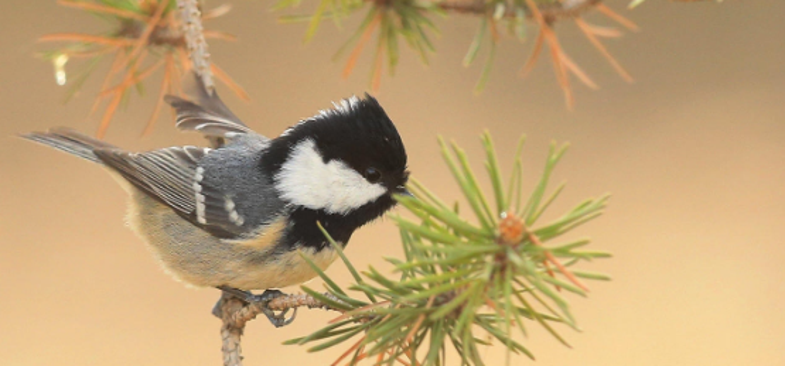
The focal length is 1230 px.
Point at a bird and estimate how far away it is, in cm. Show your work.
Position in the image: (253, 191)
Edges: (24, 137), (406, 180)
Size in pixels = √((406 − 24)² + (180 − 137)²) = 384 px
Real size ≈ 10.3 cm
Distance = focal length × real size / size in pixels = 1230 × 10.3 / 384 = 33.0 cm
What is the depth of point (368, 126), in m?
0.30
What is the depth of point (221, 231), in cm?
33.5
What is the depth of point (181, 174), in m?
0.35
